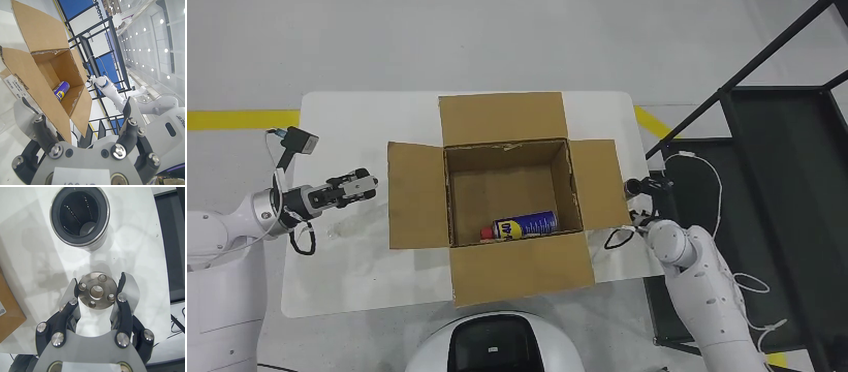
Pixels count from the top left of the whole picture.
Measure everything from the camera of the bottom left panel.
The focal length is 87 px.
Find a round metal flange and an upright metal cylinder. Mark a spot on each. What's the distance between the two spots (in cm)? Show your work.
Round metal flange: pixel (96, 290), depth ≈ 11.6 cm
Upright metal cylinder: pixel (80, 217), depth ≈ 10.8 cm
Gap in the image plane ≈ 9.6 cm
Depth gap = 11.6 - 10.8 = 0.8 cm
Total distance = √(gap in the image plane² + depth gap²) = √(9.6² + 0.8²) = 9.6 cm
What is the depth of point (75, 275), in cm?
15.6
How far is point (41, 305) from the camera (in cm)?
18.5
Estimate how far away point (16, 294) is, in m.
0.186
